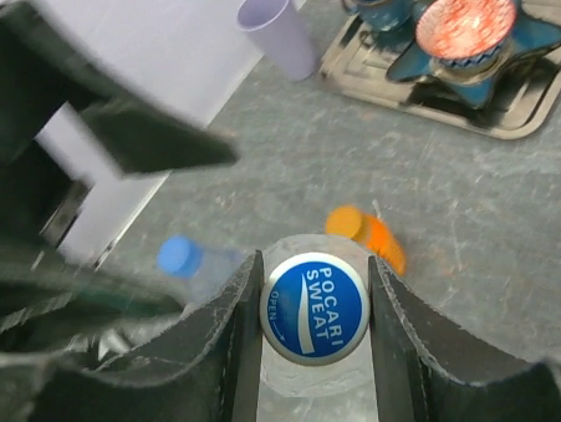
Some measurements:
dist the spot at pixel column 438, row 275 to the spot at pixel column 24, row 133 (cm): 41.9
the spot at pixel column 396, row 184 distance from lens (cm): 59.3
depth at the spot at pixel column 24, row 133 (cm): 23.2
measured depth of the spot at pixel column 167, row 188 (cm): 79.5
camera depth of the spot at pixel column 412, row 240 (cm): 55.0
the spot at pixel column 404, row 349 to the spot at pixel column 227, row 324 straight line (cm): 3.4
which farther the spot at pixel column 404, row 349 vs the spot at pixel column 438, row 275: spot at pixel column 438, row 275
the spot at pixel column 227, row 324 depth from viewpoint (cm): 9.6
